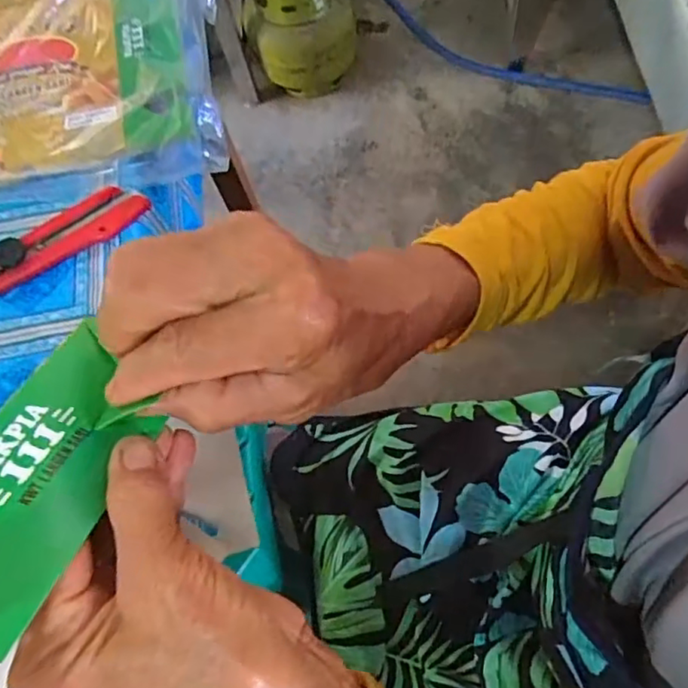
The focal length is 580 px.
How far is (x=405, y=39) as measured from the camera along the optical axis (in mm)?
1536

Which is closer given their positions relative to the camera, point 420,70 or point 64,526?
point 64,526

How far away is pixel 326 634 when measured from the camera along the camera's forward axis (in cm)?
59.0

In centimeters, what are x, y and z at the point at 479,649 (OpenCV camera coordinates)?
(12.5, 27.9, 49.5)

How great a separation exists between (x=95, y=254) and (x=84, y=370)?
0.227 metres

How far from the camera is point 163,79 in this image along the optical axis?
1.620 ft

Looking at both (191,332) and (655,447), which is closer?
(191,332)

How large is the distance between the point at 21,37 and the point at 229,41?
1024mm

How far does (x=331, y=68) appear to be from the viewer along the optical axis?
1.447 m

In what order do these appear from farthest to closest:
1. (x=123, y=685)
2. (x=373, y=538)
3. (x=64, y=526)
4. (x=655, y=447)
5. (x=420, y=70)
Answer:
1. (x=420, y=70)
2. (x=373, y=538)
3. (x=655, y=447)
4. (x=64, y=526)
5. (x=123, y=685)

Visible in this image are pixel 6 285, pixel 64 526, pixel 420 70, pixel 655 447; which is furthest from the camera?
pixel 420 70

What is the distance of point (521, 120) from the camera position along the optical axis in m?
1.382

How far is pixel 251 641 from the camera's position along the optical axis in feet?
0.614

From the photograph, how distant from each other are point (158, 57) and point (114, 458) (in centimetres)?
38.6

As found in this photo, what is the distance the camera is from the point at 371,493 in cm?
58.4

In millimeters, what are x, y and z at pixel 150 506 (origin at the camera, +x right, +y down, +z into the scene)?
(-66, 58, 207)

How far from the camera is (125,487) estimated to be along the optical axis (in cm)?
21.3

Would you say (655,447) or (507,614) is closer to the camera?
(655,447)

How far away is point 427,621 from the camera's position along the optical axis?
54.1 centimetres

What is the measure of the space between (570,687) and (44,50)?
0.660m

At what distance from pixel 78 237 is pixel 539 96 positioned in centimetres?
122.8

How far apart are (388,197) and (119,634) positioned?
1.256 m

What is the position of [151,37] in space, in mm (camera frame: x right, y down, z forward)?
(-146, -238, 508)
